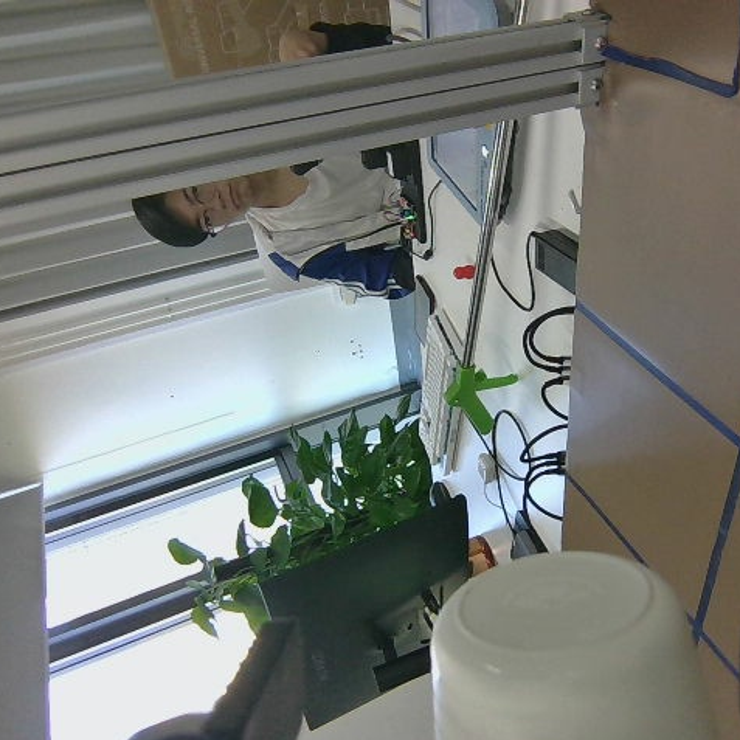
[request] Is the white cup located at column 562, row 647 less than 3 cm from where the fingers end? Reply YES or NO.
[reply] YES
